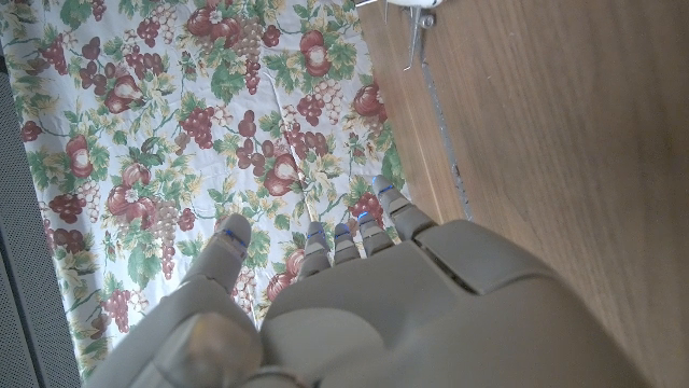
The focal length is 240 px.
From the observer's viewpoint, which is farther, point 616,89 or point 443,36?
point 443,36

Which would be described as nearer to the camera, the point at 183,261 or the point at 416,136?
the point at 416,136

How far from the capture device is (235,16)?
546mm

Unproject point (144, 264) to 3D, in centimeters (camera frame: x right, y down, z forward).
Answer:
(-43.3, 13.3, 53.7)

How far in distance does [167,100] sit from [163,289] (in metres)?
0.389

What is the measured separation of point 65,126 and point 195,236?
416mm

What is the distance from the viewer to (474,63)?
0.573 feet

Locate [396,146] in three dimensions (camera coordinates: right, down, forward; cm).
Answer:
(11.9, -10.2, 50.0)

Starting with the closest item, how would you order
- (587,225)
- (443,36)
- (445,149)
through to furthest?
(587,225) < (443,36) < (445,149)

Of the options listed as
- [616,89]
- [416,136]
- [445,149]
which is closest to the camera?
[616,89]

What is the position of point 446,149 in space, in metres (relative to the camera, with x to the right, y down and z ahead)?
(0.117, -0.050, 0.263)

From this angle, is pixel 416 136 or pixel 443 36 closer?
pixel 443 36

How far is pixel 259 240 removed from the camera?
0.522m

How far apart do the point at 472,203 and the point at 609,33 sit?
0.165m

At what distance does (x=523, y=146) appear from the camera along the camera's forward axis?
0.492 feet

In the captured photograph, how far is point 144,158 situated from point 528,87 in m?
0.686

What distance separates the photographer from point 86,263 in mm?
550

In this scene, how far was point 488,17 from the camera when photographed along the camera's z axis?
149 mm

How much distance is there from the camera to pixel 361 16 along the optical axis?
500 millimetres

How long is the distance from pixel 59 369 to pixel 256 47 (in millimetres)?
984

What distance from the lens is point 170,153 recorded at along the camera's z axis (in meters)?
0.543

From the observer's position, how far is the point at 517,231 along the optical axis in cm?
18.2

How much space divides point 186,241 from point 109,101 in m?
0.357
